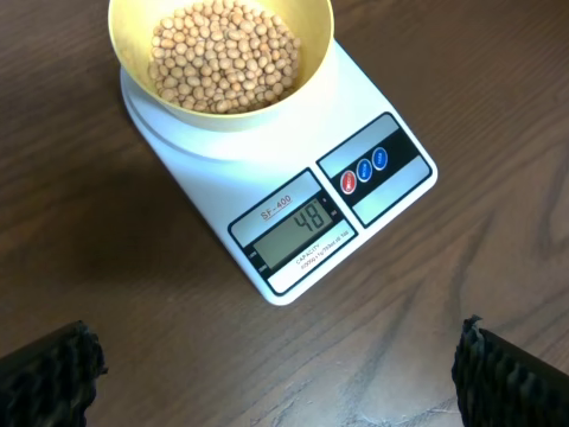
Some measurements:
[request] Can you measure the spot at pixel (195, 201) to the spot at pixel (209, 217)? [metres]
[reply] 0.014
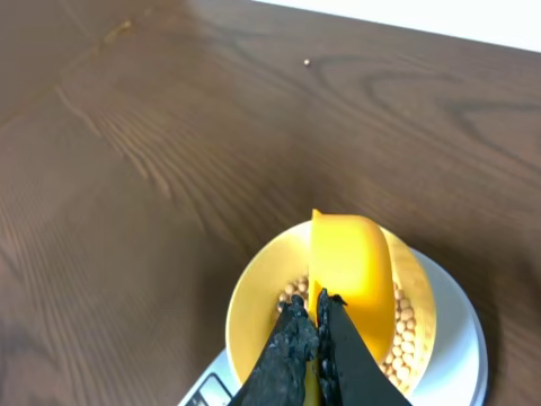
[request] Can you measure the spot at pixel (238, 379) to the spot at pixel (276, 209)? [metres]
[reply] 0.186
